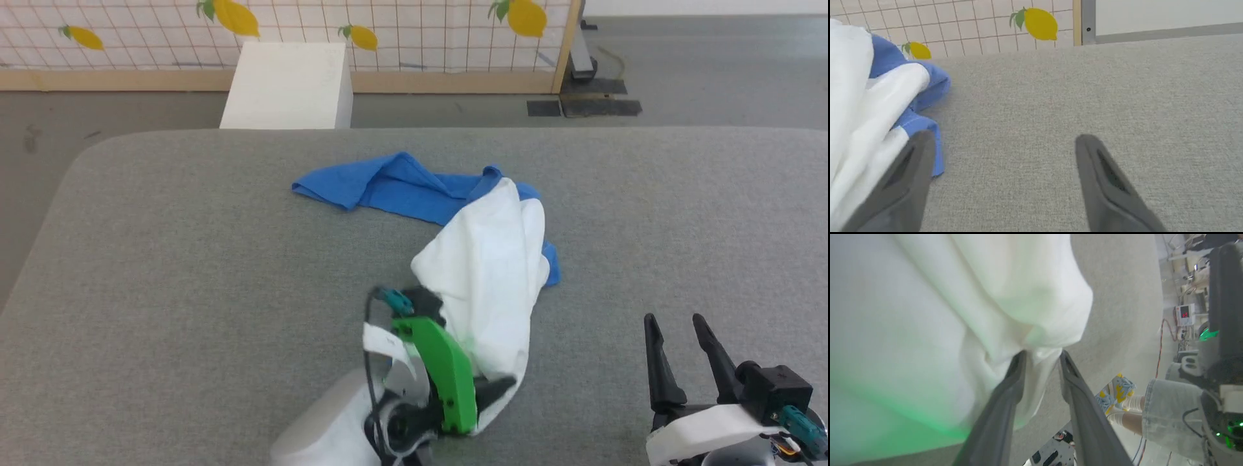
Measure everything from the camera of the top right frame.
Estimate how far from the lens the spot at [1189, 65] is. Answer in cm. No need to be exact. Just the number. 36
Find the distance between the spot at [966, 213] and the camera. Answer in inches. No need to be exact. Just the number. 9
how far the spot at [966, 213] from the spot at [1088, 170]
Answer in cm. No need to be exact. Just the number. 14
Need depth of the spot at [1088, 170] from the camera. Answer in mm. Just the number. 97
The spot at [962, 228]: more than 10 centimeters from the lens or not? yes
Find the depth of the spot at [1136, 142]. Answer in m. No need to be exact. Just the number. 0.26
